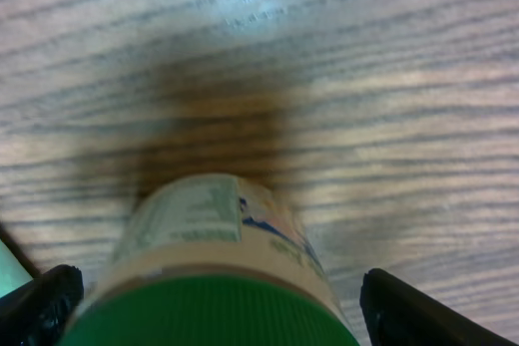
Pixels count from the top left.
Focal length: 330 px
What depth would a depth sensor at the camera report for the green lid? Answer in cm.
Answer:
5.2
